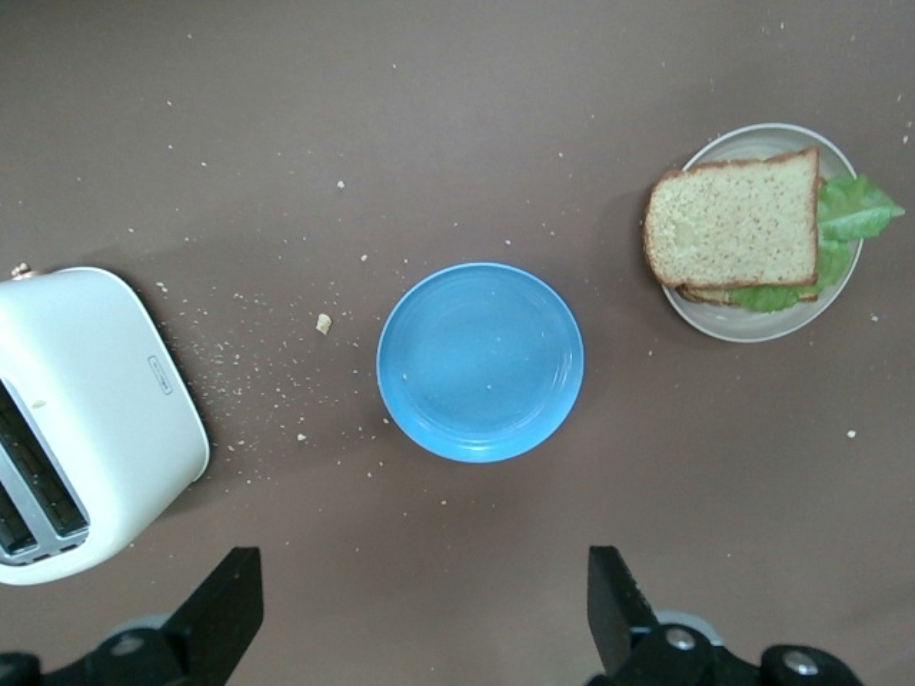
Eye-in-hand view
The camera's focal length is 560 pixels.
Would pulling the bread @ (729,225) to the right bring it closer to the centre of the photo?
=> no
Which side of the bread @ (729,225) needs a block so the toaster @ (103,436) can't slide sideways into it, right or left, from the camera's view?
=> left
